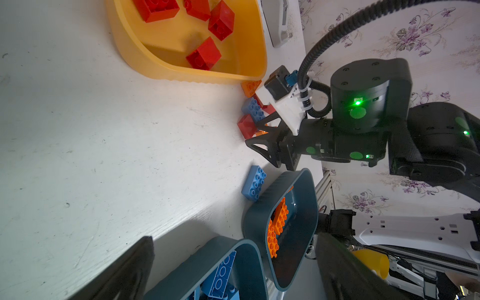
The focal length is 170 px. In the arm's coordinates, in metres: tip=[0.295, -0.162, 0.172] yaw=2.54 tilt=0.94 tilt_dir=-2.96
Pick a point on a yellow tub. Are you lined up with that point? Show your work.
Yellow tub: at (154, 46)
Where the gripper would land if lowered vertically: (143, 205)
Offset right in the picture ~ -0.004 m
Offset up in the picture ~ 0.198 m
Picture right, in the arm's axes = (cos(yaw), sin(yaw)) = (cos(2.54), sin(2.54)) = (-0.824, 0.566)
Picture up, in the arm's axes = (-sin(yaw), cos(yaw)) = (-0.566, -0.824)
Move = offset right * picture right + offset up * picture up = -0.004 * (-0.824, 0.566) + 0.198 * (-0.566, -0.824) = (-0.109, -0.165) m
Target = tip + move = (0.295, -0.162) + (-0.109, -0.165) = (0.186, -0.327) m
Distance to move = sqrt((-0.109)**2 + (-0.165)**2) = 0.198 m
Lined up (within 0.02 m)? 0.198 >= 0.02, so no
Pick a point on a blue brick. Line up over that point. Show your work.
Blue brick: at (252, 185)
Where the gripper would land if lowered vertically: (143, 205)
Offset right in the picture ~ 0.195 m
Offset up in the picture ~ 0.014 m
Picture right, in the arm's axes = (cos(yaw), sin(yaw)) = (cos(2.54), sin(2.54)) = (-0.824, 0.566)
Picture up, in the arm's axes = (-sin(yaw), cos(yaw)) = (-0.566, -0.824)
Move = offset right * picture right + offset up * picture up = 0.195 * (-0.824, 0.566) + 0.014 * (-0.566, -0.824) = (-0.169, 0.099) m
Target = tip + move = (0.295, -0.162) + (-0.169, 0.099) = (0.126, -0.063) m
Distance to move = sqrt((-0.169)**2 + 0.099**2) = 0.196 m
Lined up to begin with (within 0.02 m)? 0.196 >= 0.02, so no
